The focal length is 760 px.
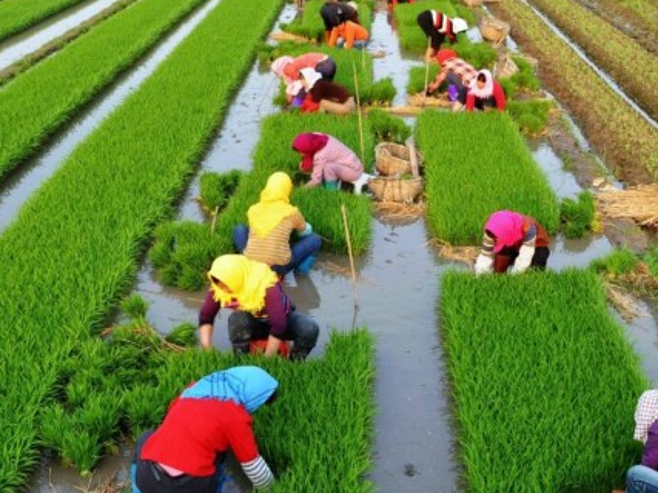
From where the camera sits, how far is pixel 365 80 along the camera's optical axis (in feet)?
31.1

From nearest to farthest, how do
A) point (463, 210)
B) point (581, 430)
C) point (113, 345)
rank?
1. point (581, 430)
2. point (113, 345)
3. point (463, 210)

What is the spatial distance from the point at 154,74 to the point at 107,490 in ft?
23.6

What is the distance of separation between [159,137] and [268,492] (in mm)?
4904

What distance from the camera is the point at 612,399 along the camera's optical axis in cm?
402

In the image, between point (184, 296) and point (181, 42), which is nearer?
point (184, 296)

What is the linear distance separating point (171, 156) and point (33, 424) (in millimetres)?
3760

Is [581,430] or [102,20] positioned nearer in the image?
[581,430]

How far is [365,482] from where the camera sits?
3.54 metres

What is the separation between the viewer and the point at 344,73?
380 inches

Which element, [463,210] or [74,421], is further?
[463,210]

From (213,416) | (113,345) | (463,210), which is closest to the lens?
(213,416)

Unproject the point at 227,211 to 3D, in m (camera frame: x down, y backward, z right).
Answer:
(-0.27, -5.99, -0.80)

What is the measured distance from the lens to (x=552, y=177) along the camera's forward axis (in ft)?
23.7

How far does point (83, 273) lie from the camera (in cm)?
519

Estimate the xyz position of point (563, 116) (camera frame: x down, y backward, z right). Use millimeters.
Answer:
(-1498, -8813, 2688)

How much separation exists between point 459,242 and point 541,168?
200 centimetres

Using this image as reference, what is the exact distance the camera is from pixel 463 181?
6.53 m

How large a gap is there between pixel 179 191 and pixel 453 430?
3525mm

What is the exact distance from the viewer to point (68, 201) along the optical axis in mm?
6244

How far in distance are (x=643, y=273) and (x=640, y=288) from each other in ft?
0.52

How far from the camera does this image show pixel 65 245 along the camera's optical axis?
18.2 ft

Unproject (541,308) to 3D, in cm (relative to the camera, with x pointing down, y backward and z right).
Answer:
(39, -483, 133)
